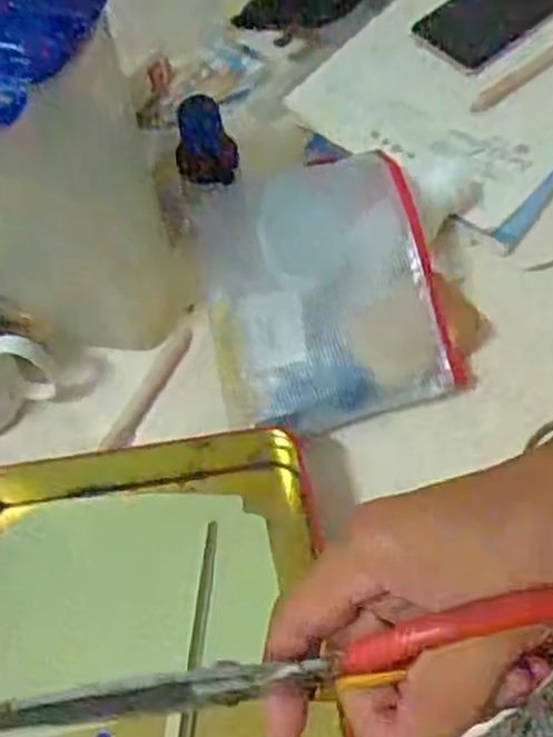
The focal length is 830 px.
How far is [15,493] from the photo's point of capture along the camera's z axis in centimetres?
54.4

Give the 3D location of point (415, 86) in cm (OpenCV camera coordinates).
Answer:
(11.5, -22.9, 71.4)

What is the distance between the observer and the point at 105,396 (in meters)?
0.599

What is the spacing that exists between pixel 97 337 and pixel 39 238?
0.076 metres

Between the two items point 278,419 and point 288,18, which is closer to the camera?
point 278,419

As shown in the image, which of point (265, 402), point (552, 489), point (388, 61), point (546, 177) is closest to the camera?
point (552, 489)

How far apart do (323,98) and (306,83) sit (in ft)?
0.080

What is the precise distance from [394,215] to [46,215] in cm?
23.3

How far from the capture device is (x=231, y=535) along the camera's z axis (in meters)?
0.526

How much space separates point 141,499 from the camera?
532 millimetres

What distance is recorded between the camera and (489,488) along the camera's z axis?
266mm

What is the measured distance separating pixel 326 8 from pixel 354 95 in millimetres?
113

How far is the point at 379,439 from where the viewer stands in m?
0.557

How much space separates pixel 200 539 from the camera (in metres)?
0.528

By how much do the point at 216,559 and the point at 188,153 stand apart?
0.282 meters

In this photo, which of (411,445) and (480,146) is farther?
(480,146)

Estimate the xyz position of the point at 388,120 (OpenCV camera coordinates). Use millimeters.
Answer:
(90, -194, 686)

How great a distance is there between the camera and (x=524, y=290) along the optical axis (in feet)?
1.987

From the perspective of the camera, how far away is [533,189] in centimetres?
64.8

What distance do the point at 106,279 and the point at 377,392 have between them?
0.683 ft

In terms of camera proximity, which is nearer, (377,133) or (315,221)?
(315,221)

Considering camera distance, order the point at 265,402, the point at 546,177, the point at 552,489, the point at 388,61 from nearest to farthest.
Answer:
the point at 552,489
the point at 265,402
the point at 546,177
the point at 388,61

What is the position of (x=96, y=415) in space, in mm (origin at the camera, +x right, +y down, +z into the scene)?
(-129, 34, 597)
